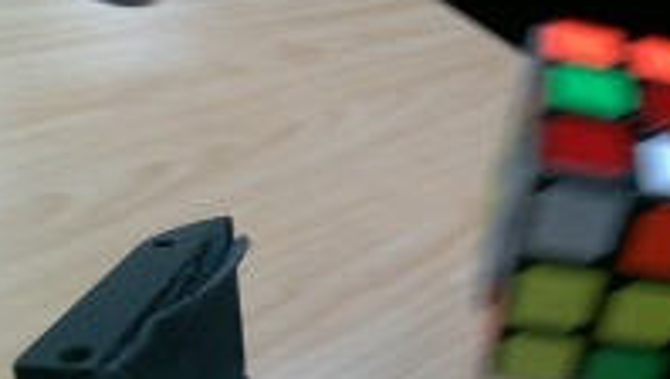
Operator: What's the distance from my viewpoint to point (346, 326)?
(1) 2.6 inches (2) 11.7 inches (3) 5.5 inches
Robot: 2
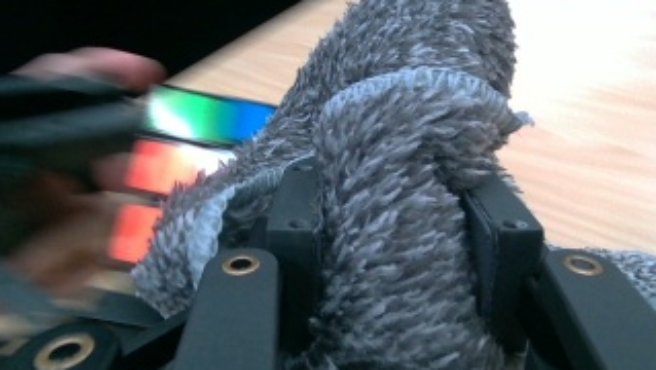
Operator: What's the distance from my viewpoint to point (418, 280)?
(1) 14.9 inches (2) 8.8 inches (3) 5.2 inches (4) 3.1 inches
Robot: 4
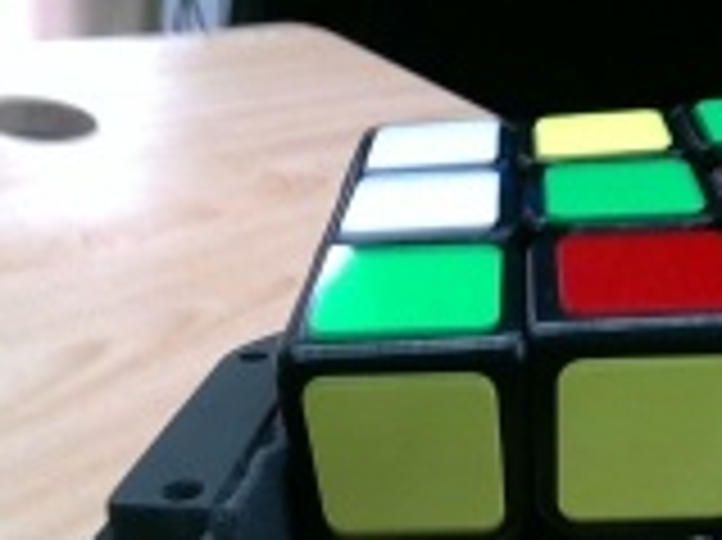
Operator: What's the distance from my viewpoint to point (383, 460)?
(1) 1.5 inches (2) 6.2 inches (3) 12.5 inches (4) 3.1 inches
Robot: 4
